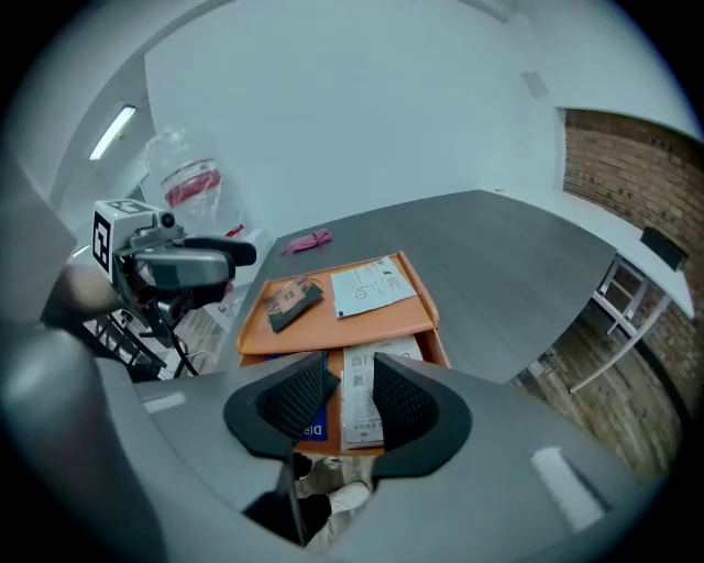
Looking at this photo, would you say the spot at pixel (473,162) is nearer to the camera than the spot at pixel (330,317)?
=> no
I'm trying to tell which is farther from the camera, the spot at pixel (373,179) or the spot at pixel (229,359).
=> the spot at pixel (373,179)
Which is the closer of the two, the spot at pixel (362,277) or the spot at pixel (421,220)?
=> the spot at pixel (362,277)
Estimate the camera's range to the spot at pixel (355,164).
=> 640 mm
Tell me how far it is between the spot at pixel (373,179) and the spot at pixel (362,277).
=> 649 mm
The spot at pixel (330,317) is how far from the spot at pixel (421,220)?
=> 503 mm
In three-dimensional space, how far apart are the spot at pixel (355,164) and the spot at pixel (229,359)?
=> 782 mm
